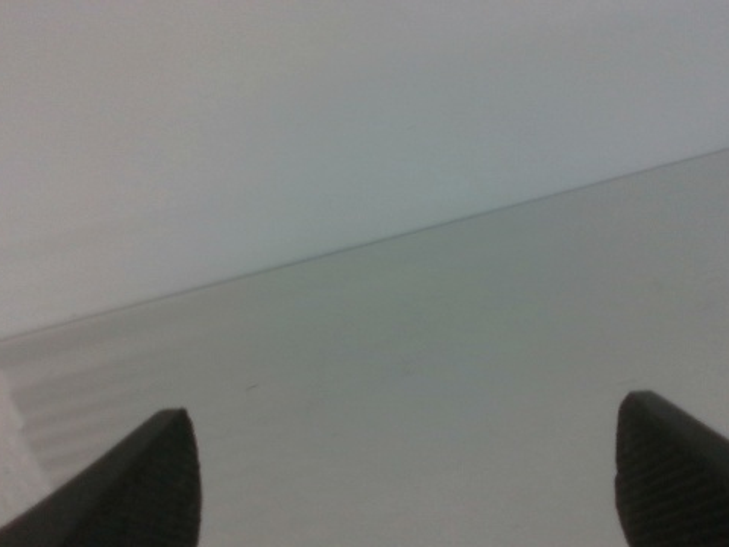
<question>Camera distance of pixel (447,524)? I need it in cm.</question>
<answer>42.5</answer>
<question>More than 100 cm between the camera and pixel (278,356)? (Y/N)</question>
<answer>N</answer>
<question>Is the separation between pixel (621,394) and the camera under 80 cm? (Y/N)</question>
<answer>Y</answer>
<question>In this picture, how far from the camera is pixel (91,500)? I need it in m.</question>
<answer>0.087</answer>
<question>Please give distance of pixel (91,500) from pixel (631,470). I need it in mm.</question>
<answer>82</answer>
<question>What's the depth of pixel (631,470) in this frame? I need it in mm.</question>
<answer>112</answer>
